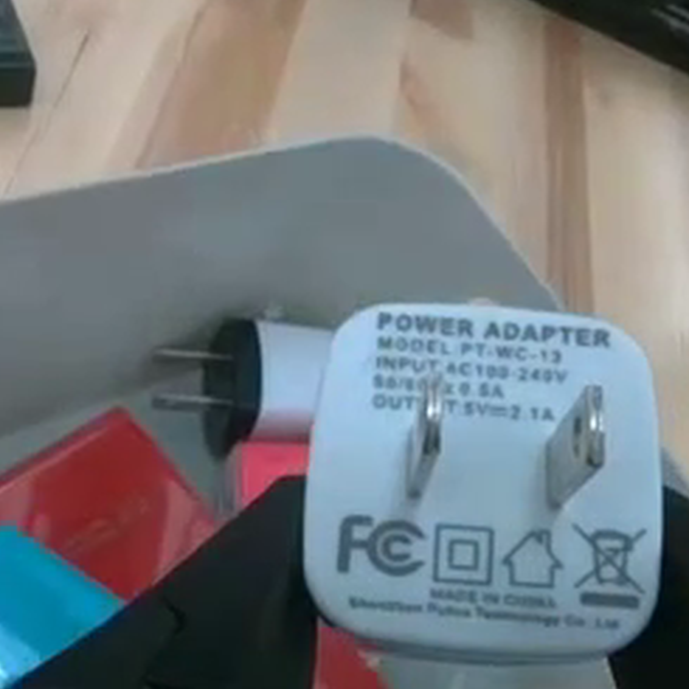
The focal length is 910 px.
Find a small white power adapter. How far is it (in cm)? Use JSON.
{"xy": [485, 471], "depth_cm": 8.4}
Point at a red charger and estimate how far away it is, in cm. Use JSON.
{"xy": [99, 499], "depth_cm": 18.9}
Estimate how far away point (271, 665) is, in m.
0.071
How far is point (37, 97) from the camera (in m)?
0.286
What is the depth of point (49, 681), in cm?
6.0
